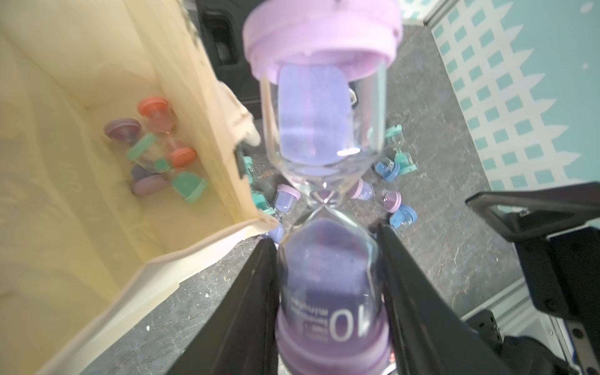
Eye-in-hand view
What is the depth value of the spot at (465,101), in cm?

62.3 centimeters

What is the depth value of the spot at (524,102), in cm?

52.3 centimeters

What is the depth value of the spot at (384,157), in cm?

49.3 centimeters

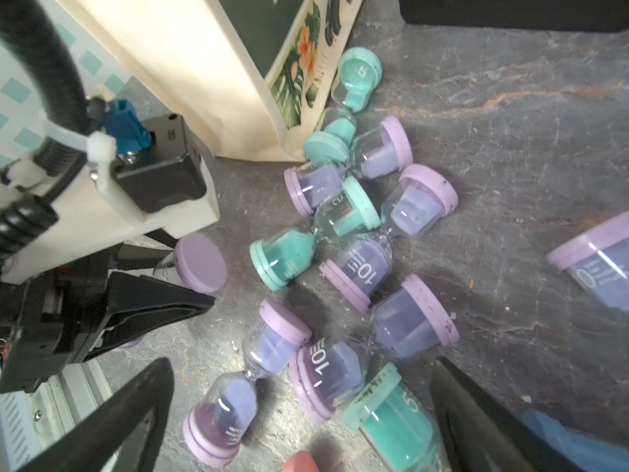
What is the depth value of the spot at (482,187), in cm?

20.9 centimeters

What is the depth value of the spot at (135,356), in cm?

26.3 centimeters

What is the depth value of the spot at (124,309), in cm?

13.2 centimeters

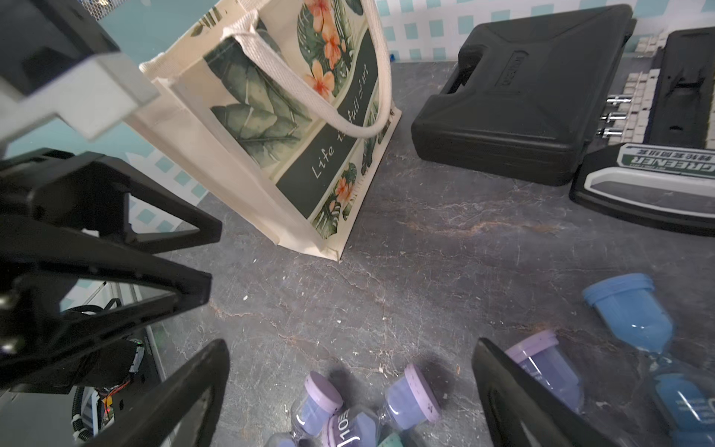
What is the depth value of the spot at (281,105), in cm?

23.5 centimeters

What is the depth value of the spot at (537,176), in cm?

28.8 centimeters

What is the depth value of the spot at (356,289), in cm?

32.3 centimeters

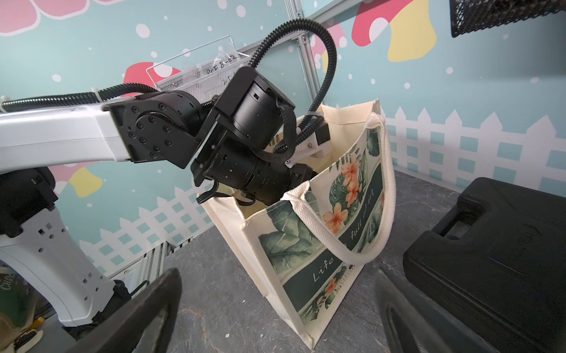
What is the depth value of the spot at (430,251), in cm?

30.1 centimeters

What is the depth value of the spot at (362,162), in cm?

27.5 centimeters

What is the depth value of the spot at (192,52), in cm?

57.9 centimeters

